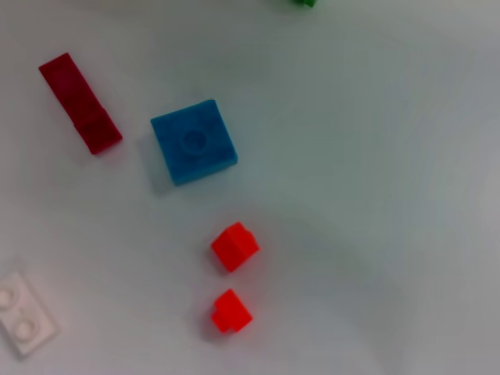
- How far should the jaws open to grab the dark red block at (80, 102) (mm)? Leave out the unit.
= 15
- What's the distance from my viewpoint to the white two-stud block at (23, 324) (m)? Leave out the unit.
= 0.197
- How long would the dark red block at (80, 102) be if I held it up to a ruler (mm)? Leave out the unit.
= 51
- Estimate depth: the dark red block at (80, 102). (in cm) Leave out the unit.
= 22.6
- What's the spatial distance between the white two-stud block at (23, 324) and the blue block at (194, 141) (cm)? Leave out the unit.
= 10.6
